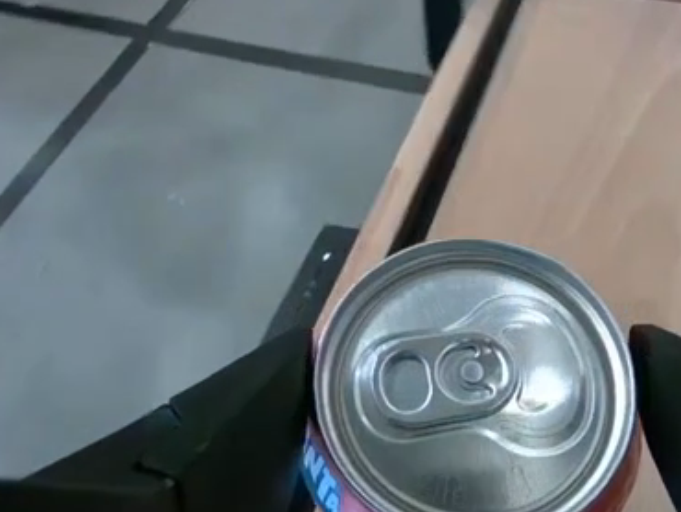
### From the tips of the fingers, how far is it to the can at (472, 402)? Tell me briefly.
roughly 1.8 cm

